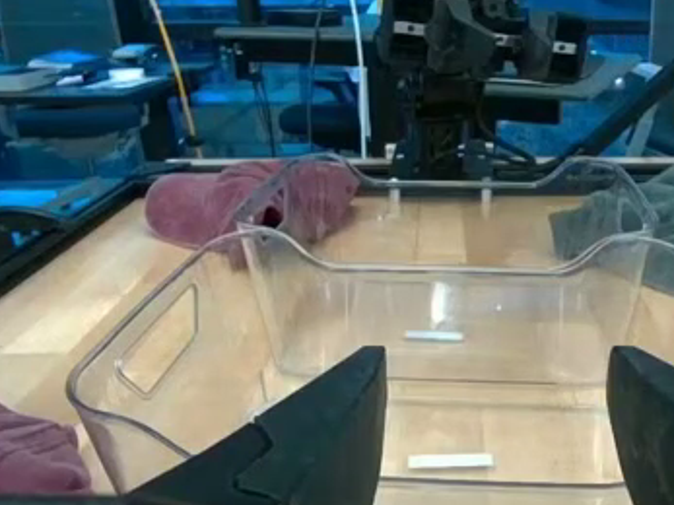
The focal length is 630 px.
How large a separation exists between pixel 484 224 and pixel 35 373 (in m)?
0.418

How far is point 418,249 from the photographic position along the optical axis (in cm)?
59.7

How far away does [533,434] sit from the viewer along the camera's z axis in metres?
0.344

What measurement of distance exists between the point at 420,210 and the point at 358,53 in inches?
23.76

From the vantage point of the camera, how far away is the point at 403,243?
61.5cm

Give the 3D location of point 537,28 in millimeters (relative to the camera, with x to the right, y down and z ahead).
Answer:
(170, -192, 518)

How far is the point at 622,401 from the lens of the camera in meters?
0.091

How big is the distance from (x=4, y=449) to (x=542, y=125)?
0.936 meters

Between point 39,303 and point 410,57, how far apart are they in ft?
1.195

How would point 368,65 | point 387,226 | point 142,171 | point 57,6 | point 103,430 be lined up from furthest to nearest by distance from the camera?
point 57,6 > point 368,65 > point 142,171 > point 387,226 > point 103,430

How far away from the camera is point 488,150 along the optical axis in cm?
74.1

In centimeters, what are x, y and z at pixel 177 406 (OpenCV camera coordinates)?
(-9.4, 9.4, 39.9)

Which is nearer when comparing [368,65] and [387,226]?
[387,226]

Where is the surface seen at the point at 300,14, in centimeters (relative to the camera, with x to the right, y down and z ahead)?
(-7.1, -49.9, 136.0)

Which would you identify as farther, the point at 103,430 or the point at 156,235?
the point at 156,235

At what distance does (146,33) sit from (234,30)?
185.2cm

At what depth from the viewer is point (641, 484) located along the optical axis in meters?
0.084

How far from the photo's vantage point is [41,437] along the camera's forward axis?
0.336 meters

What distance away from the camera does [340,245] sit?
0.618 meters

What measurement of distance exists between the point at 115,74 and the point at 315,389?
7.713ft

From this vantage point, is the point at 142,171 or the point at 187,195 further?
the point at 142,171

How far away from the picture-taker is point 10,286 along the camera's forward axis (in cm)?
57.6

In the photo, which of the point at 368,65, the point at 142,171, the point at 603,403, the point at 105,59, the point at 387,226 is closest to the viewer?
the point at 603,403
